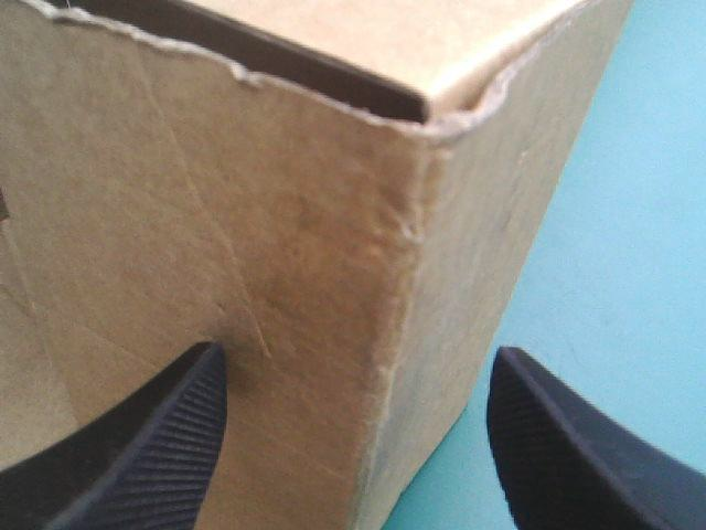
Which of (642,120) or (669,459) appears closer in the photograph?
(669,459)

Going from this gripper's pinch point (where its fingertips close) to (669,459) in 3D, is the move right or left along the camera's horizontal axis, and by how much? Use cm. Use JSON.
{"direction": "right", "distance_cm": 4.4}

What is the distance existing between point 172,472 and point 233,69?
66 millimetres

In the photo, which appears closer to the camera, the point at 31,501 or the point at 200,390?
the point at 31,501

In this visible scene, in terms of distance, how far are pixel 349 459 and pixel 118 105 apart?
8.6 centimetres

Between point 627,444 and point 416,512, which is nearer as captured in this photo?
point 627,444

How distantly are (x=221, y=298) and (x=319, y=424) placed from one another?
0.035 metres

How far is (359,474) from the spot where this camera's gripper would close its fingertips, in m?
0.021

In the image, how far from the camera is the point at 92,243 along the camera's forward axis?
132 mm

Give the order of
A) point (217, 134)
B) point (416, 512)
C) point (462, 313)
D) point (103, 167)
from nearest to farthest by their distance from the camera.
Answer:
point (217, 134) → point (103, 167) → point (462, 313) → point (416, 512)

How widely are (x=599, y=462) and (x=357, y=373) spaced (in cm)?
4.3

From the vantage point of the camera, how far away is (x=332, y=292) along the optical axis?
3.72 inches

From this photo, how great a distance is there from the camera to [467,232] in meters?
0.105

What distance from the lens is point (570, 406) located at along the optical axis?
0.093 m

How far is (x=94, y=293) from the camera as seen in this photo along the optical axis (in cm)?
14.5

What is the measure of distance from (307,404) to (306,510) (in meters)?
0.046

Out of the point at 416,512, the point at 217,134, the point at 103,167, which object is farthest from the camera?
the point at 416,512

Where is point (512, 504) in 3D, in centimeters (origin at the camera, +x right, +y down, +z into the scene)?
(3.1, 5.1, 10.7)

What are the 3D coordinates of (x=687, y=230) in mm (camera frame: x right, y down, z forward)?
(177, -5, 289)

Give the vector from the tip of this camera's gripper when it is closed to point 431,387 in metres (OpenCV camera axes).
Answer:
(0.020, 0.008, 0.025)

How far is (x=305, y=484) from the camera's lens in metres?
0.137

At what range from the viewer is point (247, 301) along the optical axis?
0.359 feet

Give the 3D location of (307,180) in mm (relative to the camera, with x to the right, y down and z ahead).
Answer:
(-7, -9, 85)

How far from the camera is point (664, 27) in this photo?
15.01 inches

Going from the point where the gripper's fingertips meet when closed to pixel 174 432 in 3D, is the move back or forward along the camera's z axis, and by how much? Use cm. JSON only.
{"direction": "back", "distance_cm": 3.1}

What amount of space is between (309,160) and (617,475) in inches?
2.39

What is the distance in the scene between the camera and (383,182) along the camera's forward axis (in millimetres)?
77
